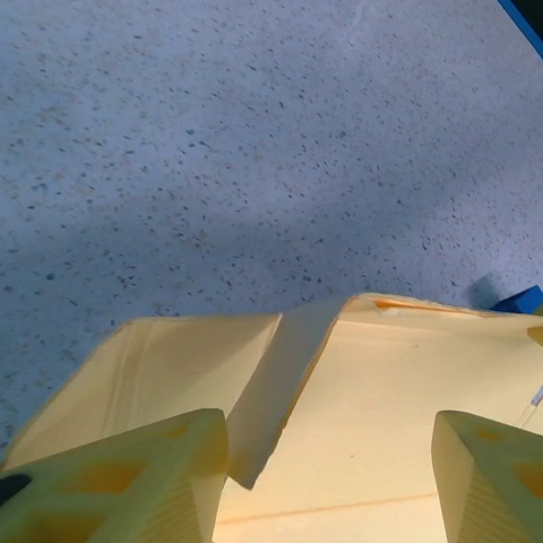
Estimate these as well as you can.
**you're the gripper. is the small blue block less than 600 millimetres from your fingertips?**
Yep

